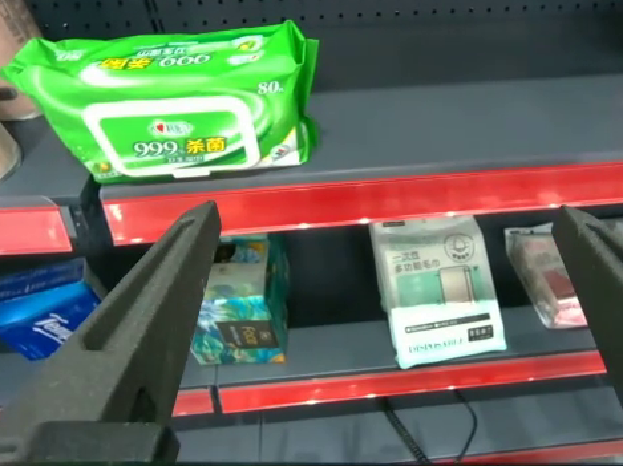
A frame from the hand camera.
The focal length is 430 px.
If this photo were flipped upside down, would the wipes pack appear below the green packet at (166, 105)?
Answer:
no
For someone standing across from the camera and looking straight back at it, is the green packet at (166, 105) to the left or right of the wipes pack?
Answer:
right
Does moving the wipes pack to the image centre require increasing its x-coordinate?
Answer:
no
